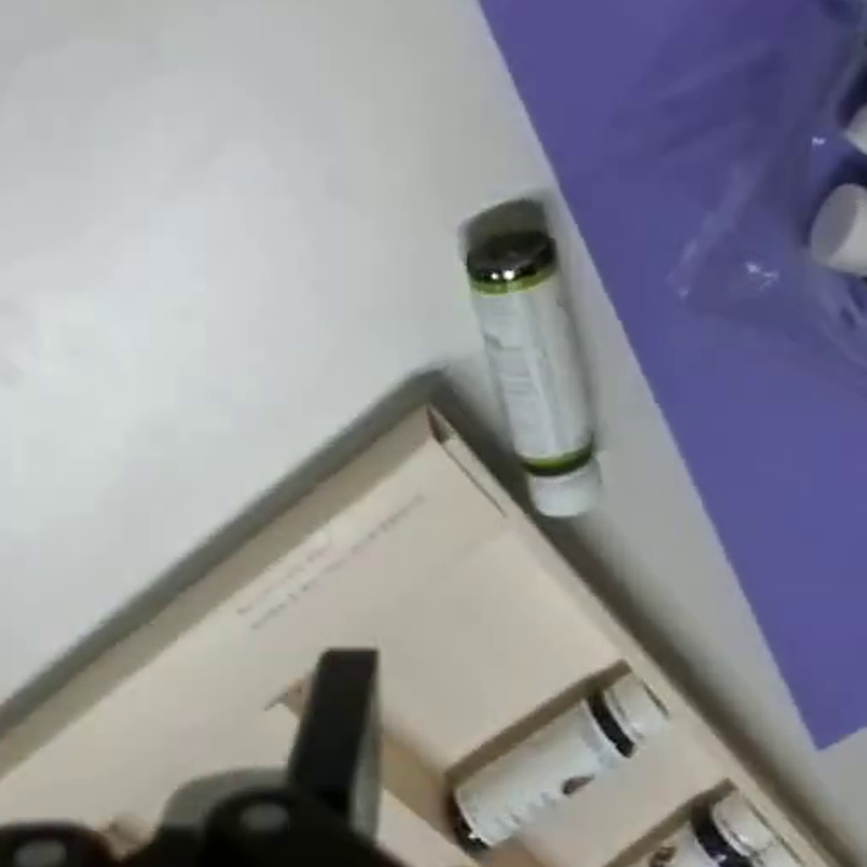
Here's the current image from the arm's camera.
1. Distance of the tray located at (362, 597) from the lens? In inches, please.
Approx. 14.0 in
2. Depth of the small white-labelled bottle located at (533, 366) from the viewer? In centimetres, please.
Approx. 33.3 cm
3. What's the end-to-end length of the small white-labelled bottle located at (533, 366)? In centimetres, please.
Approx. 8.8 cm
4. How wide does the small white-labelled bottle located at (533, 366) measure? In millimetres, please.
Approx. 25 mm
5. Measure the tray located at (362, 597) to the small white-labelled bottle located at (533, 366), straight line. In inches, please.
Approx. 3.2 in
